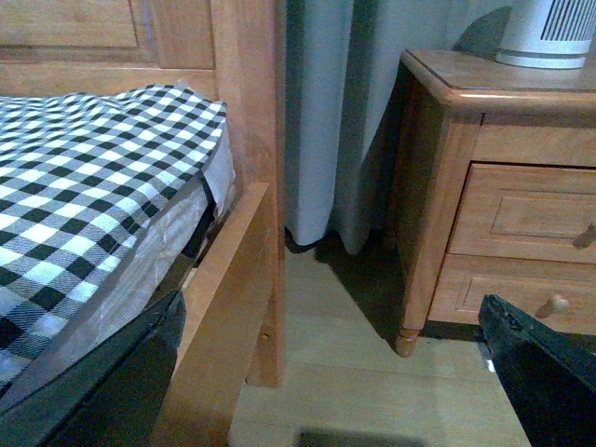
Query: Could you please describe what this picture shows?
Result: A wooden bed with a black-and-white checked cover stands on the left, with a blue-grey curtain behind it, a wooden cabinet with drawers on the right, and dark gripper fingers in the foreground.
Query: Looking at this photo, what's the depth of the black-and-white checked cover seen at (88, 176)? A rough figure will do.
Result: around 23 cm
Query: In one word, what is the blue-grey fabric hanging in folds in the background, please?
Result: Curtain
Query: From where this photo was taken, how far away is the spot at pixel (147, 225)? A rough figure will do.
Result: around 23 cm
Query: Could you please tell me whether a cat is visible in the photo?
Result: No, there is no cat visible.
